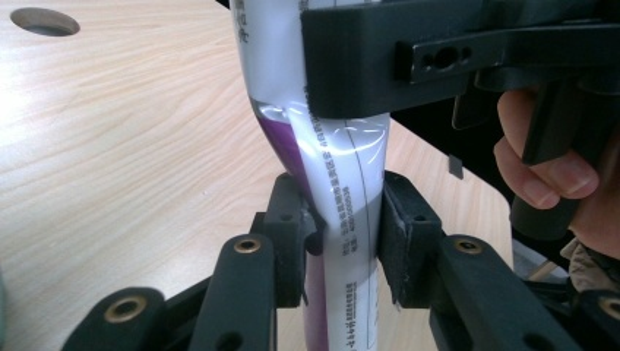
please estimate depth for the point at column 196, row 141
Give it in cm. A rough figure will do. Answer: 28 cm
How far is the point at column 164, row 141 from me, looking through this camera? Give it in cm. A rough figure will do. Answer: 26 cm
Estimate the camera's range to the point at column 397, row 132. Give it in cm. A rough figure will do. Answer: 44 cm
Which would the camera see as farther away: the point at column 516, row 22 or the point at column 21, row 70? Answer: the point at column 21, row 70
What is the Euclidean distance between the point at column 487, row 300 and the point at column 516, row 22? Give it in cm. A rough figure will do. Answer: 6 cm
